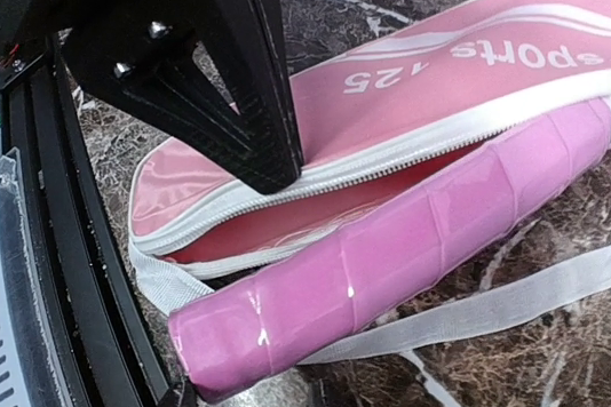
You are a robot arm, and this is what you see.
<question>Which side should I shove the pink bag @ (403, 105) from, left or right, so it slides out of the frame across the more distant side edge?</question>
<answer>Right</answer>
<question>Suppose I mirror this picture across its horizontal axis. Would the pink bag @ (403, 105) then appear on the left or right?</question>
<answer>Right</answer>
